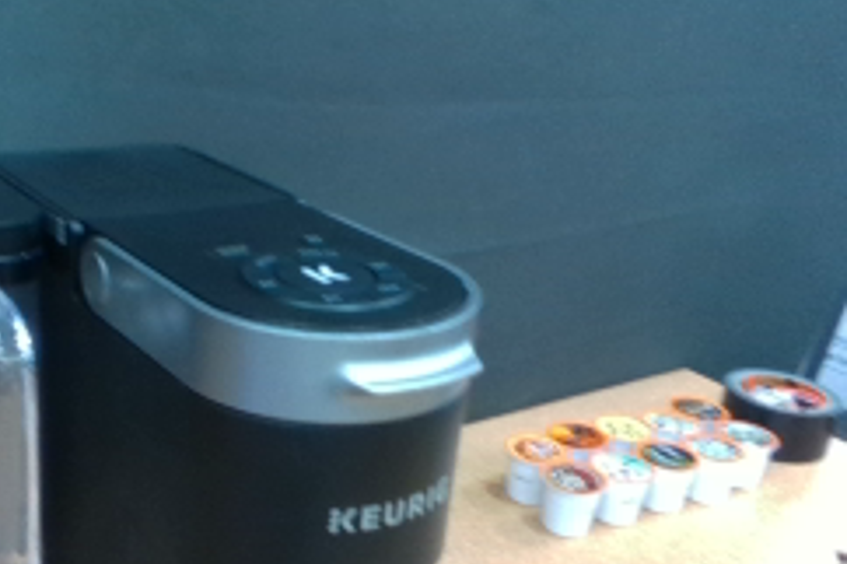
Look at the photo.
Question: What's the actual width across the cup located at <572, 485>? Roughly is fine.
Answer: 41 mm

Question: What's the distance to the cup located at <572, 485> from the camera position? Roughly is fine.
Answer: 815 mm

